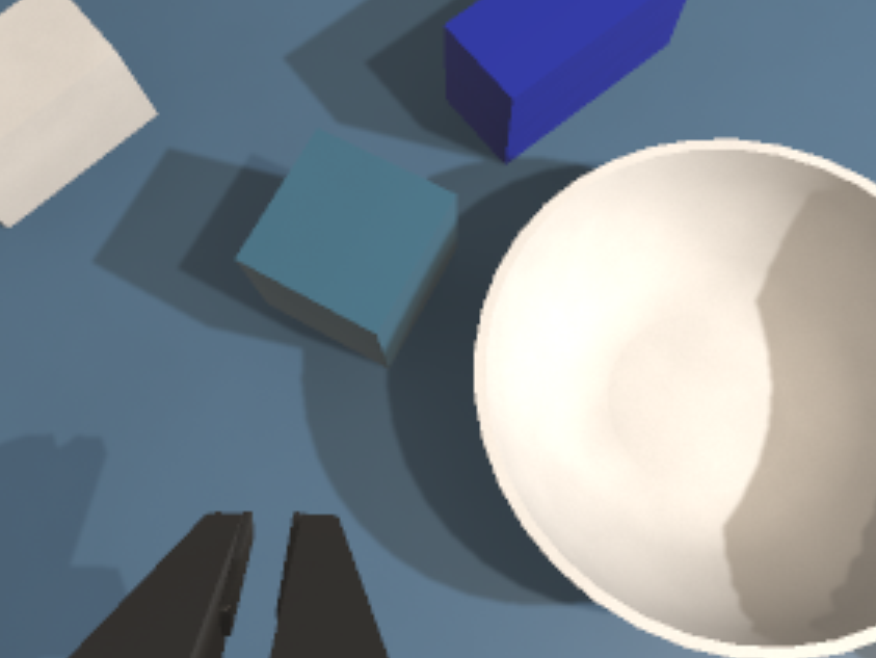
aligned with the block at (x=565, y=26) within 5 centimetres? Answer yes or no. No
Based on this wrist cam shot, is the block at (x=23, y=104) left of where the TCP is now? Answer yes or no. Yes
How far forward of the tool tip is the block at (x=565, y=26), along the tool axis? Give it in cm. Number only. 15.4
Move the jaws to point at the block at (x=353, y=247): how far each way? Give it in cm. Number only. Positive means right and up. (0.7, 0.4)
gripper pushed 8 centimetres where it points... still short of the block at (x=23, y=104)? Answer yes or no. Yes
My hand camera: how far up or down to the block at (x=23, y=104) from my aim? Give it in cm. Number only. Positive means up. 3.4
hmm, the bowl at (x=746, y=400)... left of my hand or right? right
